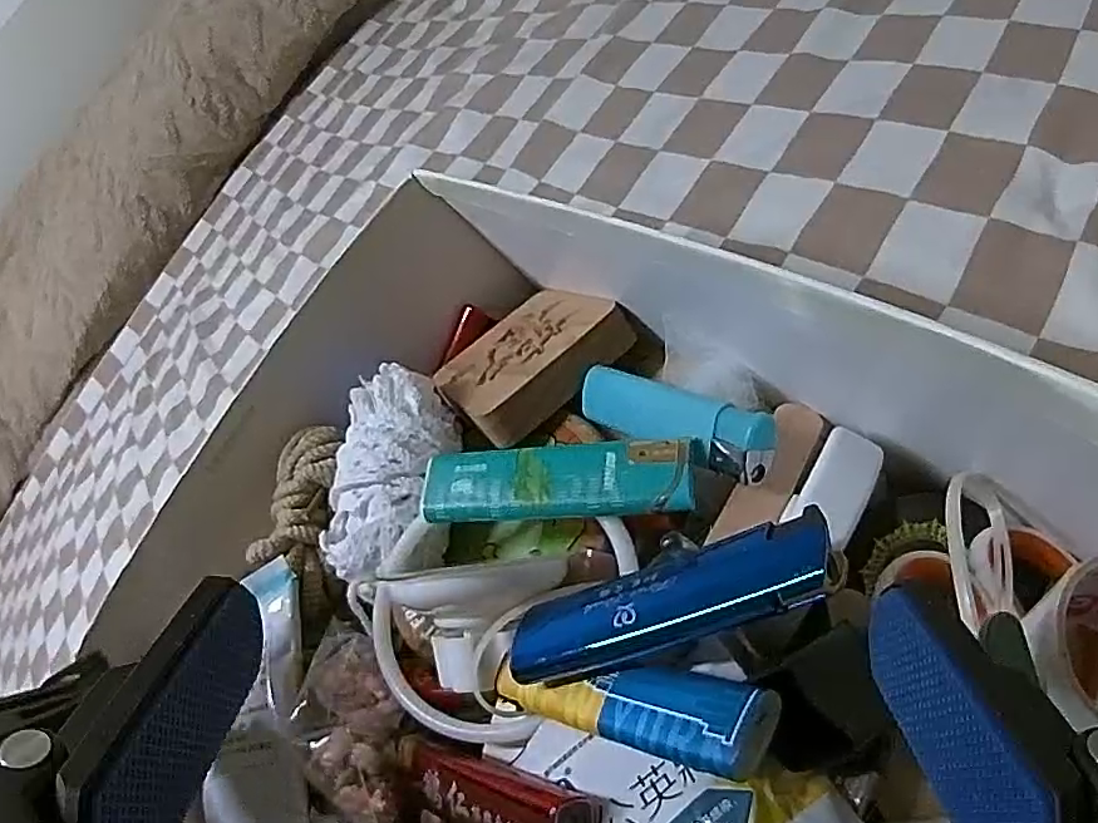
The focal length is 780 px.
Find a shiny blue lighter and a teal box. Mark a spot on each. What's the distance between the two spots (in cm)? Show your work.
Shiny blue lighter: at (761, 572), depth ≈ 14.4 cm
Teal box: at (614, 477), depth ≈ 20.5 cm
Gap in the image plane ≈ 2.7 cm
Depth gap = 20.5 - 14.4 = 6.1 cm
Distance = √(gap in the image plane² + depth gap²) = √(2.7² + 6.1²) = 6.7 cm
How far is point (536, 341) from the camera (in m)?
0.279
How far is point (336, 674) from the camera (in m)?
0.220
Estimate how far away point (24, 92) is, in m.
0.909
